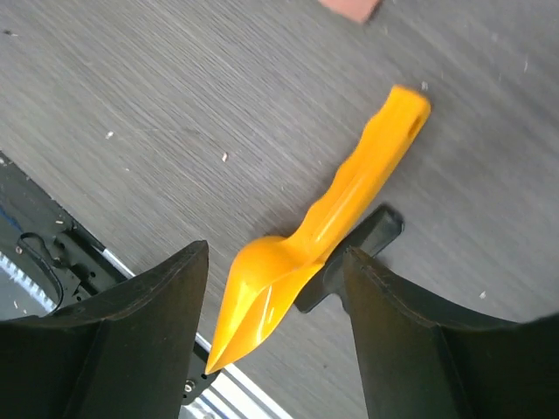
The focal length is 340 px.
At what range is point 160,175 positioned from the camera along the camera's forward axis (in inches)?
10.69

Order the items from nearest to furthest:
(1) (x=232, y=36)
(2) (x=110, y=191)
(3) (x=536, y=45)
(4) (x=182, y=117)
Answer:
1. (3) (x=536, y=45)
2. (1) (x=232, y=36)
3. (4) (x=182, y=117)
4. (2) (x=110, y=191)

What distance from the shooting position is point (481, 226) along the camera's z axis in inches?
8.22

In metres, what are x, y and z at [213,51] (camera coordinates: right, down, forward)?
(-0.045, -0.106, 0.227)

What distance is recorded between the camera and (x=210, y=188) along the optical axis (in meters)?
0.261

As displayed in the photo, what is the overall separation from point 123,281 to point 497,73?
0.325 metres

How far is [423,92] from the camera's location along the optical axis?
19.6 centimetres

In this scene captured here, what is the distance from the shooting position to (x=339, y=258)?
237 mm

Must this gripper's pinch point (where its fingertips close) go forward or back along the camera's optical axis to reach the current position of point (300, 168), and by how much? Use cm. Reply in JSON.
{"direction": "forward", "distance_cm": 8.4}

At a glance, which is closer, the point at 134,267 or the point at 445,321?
the point at 445,321

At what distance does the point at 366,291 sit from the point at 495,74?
0.152 m

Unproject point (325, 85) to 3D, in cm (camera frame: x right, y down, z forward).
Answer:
(2.8, -7.7, 21.2)

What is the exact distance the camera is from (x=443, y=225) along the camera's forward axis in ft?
0.708

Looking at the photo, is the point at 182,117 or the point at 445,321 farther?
the point at 182,117

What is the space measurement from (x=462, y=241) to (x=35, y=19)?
1.153 feet

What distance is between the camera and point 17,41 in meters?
0.275

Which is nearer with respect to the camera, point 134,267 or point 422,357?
point 422,357

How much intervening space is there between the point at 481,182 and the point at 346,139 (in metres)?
0.084

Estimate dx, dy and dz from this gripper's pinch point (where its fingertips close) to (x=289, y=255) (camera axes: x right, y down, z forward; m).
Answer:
(0.008, 0.010, 0.060)

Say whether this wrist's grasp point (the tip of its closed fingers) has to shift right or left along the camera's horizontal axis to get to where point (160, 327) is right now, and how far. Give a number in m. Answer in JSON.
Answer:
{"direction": "left", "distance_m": 0.030}

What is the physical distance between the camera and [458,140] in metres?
0.198

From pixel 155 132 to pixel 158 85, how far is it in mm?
35

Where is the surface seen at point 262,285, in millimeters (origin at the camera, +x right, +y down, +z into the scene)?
(-11, 45, 205)

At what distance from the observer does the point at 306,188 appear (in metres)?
0.237

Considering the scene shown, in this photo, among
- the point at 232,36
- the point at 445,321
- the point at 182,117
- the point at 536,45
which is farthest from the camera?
the point at 182,117

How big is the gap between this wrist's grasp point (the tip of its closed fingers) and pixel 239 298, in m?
0.076

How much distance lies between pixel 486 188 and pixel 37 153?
36.1cm
